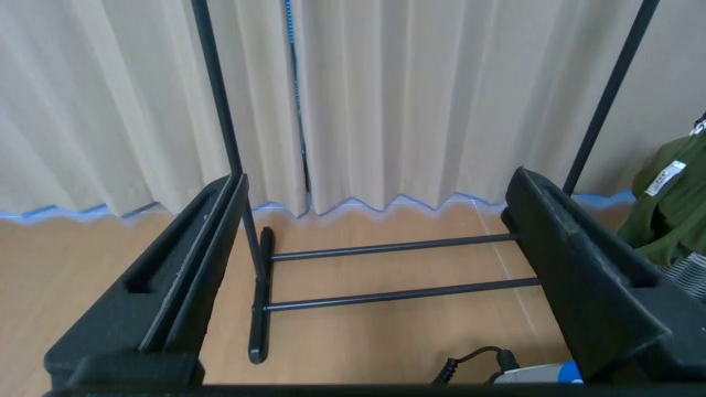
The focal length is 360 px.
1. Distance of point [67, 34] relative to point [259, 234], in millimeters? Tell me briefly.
~683 mm
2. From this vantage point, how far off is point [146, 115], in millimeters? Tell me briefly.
Roughly 950 mm from the viewpoint.
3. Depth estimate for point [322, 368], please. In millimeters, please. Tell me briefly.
The depth is 804 mm.
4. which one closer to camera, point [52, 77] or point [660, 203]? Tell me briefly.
It's point [660, 203].
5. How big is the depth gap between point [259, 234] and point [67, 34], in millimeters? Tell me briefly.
Something like 276 mm.
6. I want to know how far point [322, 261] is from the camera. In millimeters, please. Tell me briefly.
Estimated at 1034 mm.
